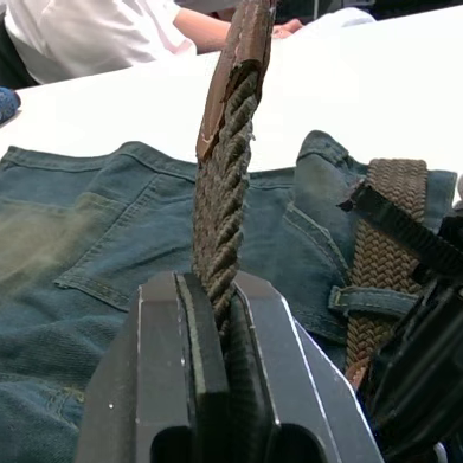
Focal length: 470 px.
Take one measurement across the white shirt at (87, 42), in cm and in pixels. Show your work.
True span ≈ 33.9 cm
Endpoints: (13, 42), (192, 42)
Span in pixels = 192 - 13 = 179 px
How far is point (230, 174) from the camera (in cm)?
8.1
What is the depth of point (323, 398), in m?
0.060
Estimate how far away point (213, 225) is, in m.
0.083
